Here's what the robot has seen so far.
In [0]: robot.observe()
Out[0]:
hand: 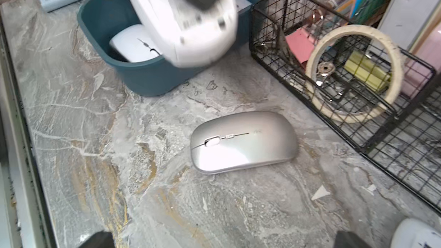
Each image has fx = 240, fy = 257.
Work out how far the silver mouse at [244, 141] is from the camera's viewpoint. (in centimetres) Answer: ~24.2 cm.
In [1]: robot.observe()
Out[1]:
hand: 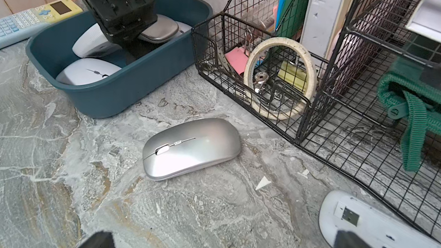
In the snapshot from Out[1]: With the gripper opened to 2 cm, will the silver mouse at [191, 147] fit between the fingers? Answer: No.
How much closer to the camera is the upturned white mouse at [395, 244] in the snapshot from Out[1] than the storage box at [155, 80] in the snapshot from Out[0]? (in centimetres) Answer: 7.8 cm.
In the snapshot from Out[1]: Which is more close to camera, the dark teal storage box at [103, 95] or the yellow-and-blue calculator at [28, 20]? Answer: The dark teal storage box.
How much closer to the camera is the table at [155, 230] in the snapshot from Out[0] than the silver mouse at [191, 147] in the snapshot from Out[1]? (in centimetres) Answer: 4.3 cm.
